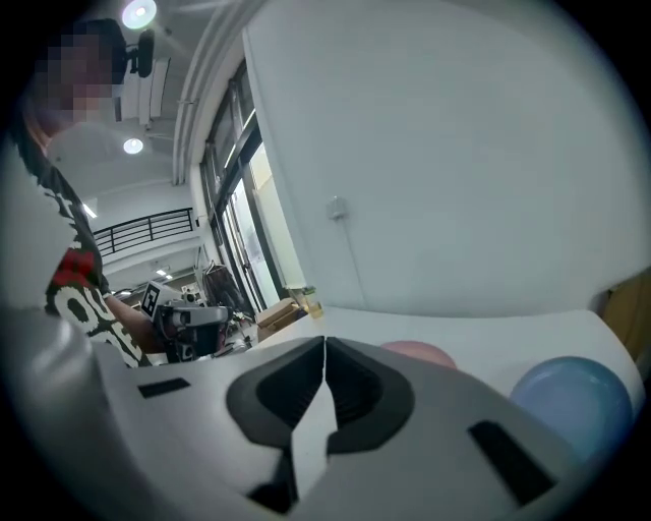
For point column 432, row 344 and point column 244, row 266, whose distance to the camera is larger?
point column 244, row 266

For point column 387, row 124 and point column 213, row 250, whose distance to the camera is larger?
point column 213, row 250

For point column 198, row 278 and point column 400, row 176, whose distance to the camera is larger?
point column 198, row 278

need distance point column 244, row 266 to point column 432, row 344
around 2578 mm

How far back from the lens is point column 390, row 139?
around 466 mm

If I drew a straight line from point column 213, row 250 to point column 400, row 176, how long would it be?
around 4292 mm

